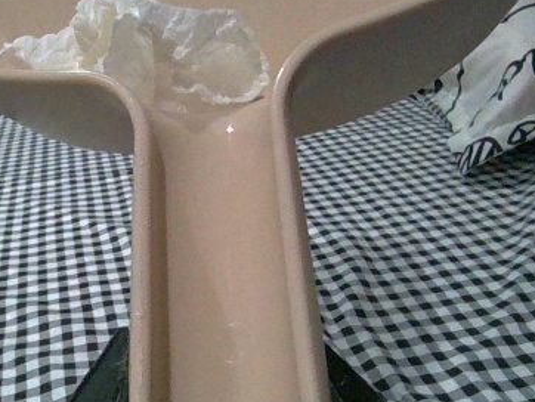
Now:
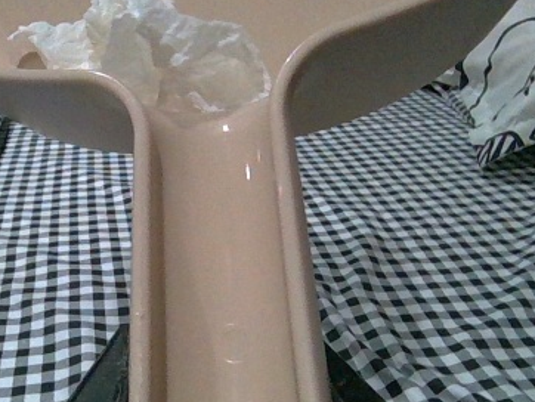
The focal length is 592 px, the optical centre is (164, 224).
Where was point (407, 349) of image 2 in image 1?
[405, 378]
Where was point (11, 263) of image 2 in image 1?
[1, 317]
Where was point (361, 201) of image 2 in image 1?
[346, 220]
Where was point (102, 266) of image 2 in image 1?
[94, 313]
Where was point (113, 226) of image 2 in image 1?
[101, 268]
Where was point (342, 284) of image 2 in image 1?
[335, 312]
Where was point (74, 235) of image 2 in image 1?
[63, 281]
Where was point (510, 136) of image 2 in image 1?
[488, 142]
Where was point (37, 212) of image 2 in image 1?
[24, 258]
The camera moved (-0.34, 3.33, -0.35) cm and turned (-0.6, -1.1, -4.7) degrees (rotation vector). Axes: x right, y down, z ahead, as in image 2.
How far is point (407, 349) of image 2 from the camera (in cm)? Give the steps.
Match in image 1: (405, 378)
Lens distortion: small
Corrected for the turn = (405, 378) rotated by (0.6, 1.1, 4.7) degrees = (404, 392)
Disparity in y = 392 − 349 = 43 px
Pixels from centre = 392 − 224 = 168 px
Depth = (focal length × move down − pixels from centre × move ahead) ÷ disparity = (592 × 3.33 − 168 × (-0.35)) ÷ 43 = (1971.36 − (-58.8)) ÷ 43 = 2030.16 ÷ 43 = 47.2 cm
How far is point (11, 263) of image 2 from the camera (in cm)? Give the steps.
Match in image 1: (1, 317)
Lens distortion: small
Corrected for the turn = (1, 317) rotated by (0.6, 1.1, 4.7) degrees = (7, 297)
Disparity in y = 297 − 263 = 34 px
Pixels from centre = 297 − 224 = 73 px
Depth = (focal length × move down − pixels from centre × move ahead) ÷ disparity = (592 × 3.33 − 73 × (-0.35)) ÷ 34 = (1971.36 − (-25.55)) ÷ 34 = 1996.91 ÷ 34 = 58.7 cm
